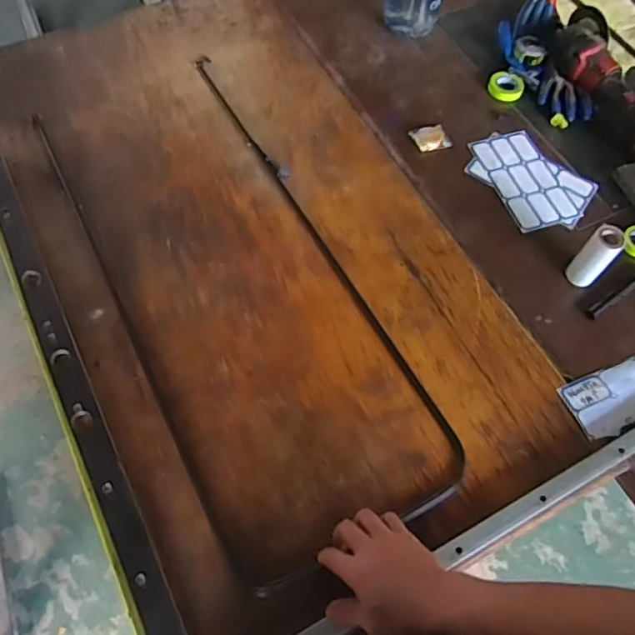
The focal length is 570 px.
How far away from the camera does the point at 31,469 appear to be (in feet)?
4.961

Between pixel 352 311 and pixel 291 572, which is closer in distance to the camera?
pixel 291 572

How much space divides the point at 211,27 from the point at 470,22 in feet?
1.733

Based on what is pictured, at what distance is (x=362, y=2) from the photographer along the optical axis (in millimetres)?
1213

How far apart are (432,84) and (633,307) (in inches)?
21.34

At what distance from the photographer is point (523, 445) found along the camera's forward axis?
763mm

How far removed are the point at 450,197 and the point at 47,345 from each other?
2.253 feet

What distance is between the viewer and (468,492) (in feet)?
2.421

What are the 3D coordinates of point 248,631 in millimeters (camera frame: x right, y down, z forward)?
(-81, 368, 670)

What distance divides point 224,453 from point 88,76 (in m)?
0.788

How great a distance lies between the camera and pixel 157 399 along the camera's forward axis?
31.21 inches

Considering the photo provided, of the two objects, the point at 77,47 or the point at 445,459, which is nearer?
the point at 445,459

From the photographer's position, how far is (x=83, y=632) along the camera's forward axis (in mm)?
1330

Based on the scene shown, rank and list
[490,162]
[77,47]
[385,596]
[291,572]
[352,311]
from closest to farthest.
[385,596] < [291,572] < [352,311] < [490,162] < [77,47]

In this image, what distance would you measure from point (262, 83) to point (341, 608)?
896mm

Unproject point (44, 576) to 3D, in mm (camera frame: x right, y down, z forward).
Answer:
(-658, 624, 1377)

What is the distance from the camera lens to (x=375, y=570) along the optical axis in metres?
0.611

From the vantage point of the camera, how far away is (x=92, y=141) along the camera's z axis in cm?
101.5

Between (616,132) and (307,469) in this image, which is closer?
(307,469)

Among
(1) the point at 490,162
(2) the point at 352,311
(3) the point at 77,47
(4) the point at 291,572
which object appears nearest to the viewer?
(4) the point at 291,572

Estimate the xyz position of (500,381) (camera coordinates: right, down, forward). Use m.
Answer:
(0.260, 0.091, 0.811)

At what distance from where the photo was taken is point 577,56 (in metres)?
1.053

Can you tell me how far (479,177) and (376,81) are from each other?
29.1 cm
